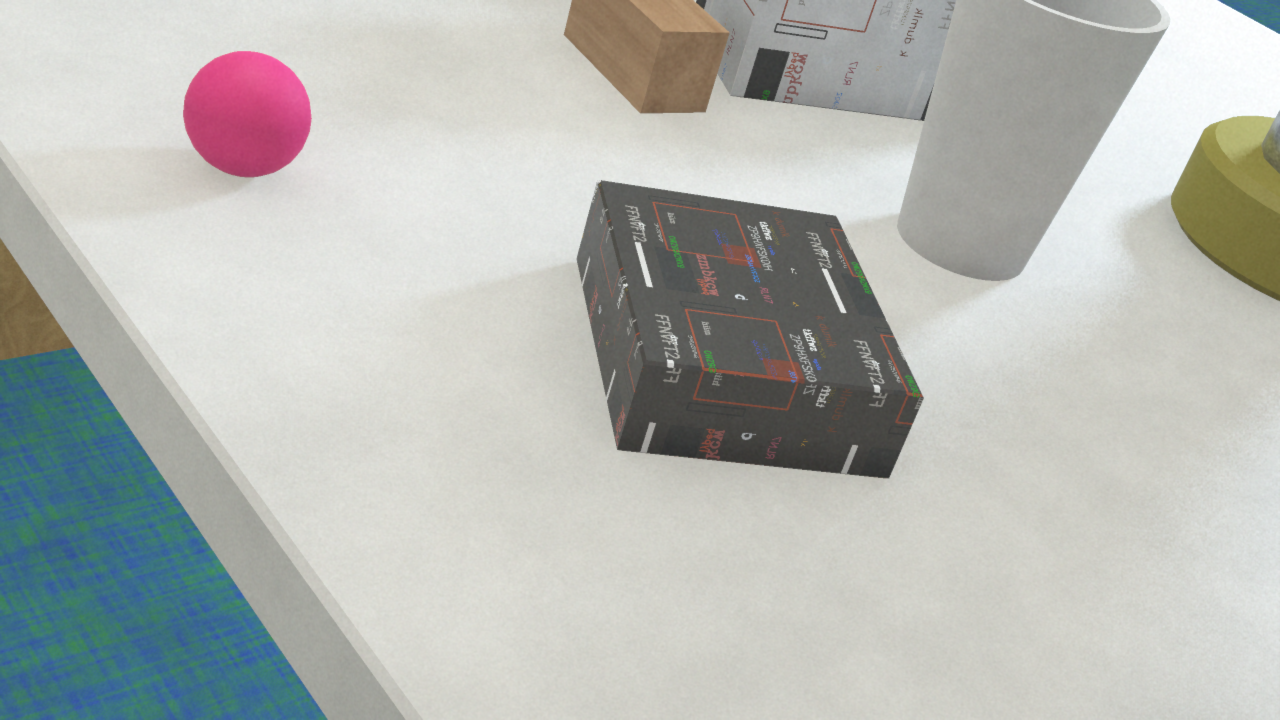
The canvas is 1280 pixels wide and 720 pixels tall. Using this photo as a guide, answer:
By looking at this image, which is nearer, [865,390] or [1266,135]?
[865,390]

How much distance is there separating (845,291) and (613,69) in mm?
182

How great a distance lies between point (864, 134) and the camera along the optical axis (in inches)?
23.89

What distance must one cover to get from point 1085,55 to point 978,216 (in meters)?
0.065

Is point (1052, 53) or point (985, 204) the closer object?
point (1052, 53)

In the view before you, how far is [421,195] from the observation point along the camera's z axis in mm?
484

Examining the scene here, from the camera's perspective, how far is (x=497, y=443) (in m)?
0.392

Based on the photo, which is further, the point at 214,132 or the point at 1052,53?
the point at 1052,53

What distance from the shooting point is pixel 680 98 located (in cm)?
57.6

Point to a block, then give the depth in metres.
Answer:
(651, 50), 0.561 metres

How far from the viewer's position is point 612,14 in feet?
1.907

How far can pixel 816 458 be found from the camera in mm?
413

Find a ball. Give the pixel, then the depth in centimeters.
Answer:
(247, 114), 44.2 centimeters

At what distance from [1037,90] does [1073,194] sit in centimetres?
13.4

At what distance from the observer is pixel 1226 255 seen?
581 millimetres

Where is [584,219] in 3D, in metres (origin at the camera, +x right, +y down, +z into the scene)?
(-0.018, -0.044, 0.497)

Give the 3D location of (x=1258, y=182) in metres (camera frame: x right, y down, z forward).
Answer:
(0.225, -0.064, 0.571)

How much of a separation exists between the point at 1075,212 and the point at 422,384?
29.9 centimetres

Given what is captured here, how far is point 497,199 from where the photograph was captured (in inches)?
19.43
